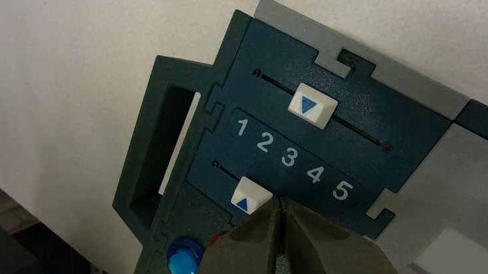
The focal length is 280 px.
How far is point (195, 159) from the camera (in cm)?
16.7
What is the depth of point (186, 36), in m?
0.25
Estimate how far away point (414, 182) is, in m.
0.12
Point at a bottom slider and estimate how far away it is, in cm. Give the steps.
Position in the image: (252, 196)
Opposite edges: (242, 210), (258, 185)
Apparent size = √((258 - 242)² + (210 - 185)²) = 30 px
Physical size ≈ 1.6 cm
Distance from the camera = focal length · physical size / apparent size = 280 · 1.6 / 30 = 14.9 cm
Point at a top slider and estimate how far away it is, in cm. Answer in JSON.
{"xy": [311, 106], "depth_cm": 11.7}
